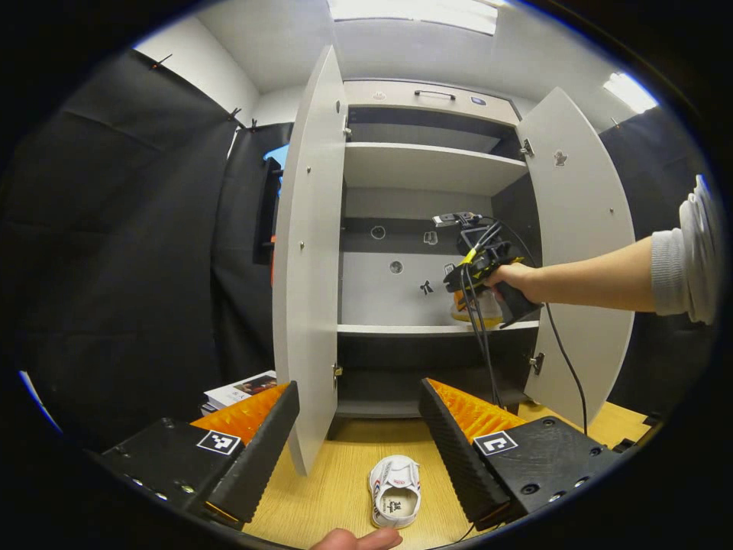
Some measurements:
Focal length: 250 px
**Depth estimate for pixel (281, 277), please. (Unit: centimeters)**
I'd estimate 19.9 cm.

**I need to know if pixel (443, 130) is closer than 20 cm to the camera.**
No

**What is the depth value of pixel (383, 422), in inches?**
Maybe 19.7 in.

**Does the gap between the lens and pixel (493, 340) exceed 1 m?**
No

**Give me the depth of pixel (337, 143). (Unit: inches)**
Roughly 15.5 in from the viewpoint.

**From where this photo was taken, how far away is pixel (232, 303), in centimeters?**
83.8 cm or so.

